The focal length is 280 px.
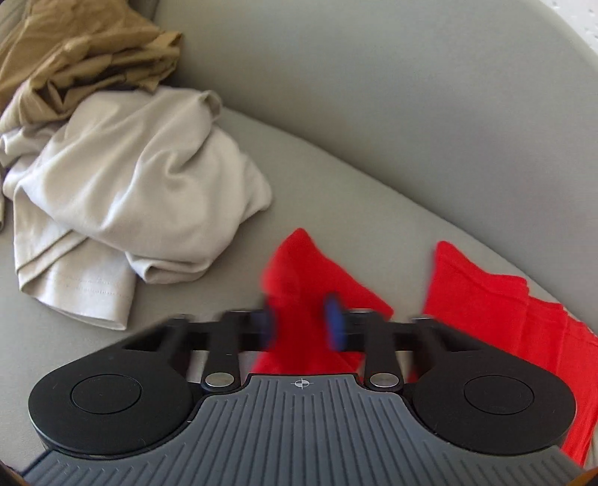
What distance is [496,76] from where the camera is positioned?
17.5 cm

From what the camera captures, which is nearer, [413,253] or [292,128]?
[413,253]

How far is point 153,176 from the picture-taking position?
13.4 centimetres

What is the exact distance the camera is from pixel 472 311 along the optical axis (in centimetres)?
18.5

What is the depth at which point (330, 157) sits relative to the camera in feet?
0.771

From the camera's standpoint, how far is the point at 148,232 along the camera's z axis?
0.427 ft

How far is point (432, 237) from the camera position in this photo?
0.216 meters

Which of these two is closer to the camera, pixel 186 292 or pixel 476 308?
pixel 186 292

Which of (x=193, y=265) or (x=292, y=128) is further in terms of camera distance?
(x=292, y=128)

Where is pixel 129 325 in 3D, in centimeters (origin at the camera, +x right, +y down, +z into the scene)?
(-10.3, 5.1, 13.3)

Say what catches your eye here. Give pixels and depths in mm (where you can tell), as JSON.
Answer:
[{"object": "red garment", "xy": [299, 269]}, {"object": "tan garment", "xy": [86, 56]}, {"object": "beige garment", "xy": [130, 179], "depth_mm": 132}]

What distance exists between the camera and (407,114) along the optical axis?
0.741 ft

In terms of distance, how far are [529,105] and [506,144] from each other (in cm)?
4.9

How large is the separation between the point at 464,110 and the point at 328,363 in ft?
0.762

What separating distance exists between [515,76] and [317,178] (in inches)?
8.32

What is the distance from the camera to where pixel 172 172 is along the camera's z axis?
0.454 ft

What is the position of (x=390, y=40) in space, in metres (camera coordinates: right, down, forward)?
(0.076, -0.177, 0.197)

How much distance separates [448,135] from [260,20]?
0.727 feet
